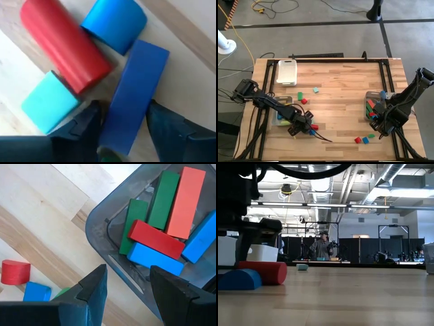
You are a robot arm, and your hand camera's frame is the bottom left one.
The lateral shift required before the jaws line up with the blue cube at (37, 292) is 12.0 cm left.
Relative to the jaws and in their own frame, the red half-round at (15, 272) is 15.1 cm left, 5.0 cm down and 8.0 cm forward.
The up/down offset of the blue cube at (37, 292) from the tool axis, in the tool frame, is 7.6 cm down.
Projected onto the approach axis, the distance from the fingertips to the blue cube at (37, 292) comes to 7.1 cm.
